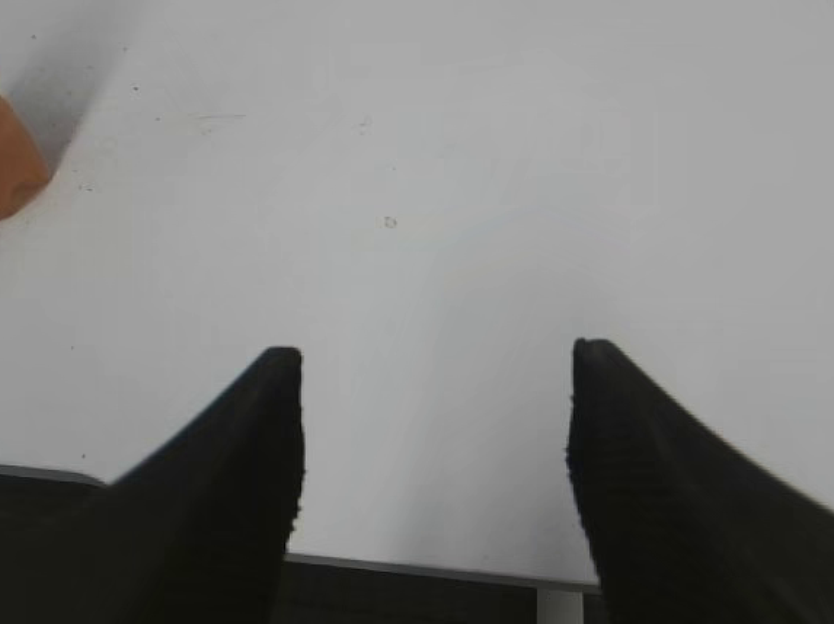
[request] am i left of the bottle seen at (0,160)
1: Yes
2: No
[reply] 2
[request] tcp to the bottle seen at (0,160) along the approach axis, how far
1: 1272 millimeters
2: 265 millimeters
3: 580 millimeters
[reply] 2
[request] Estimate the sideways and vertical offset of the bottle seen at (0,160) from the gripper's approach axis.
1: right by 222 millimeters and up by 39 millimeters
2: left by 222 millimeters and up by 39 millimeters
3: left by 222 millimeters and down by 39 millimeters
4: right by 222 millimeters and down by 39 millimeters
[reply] 3
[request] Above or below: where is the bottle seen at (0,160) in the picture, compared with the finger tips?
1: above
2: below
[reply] 1
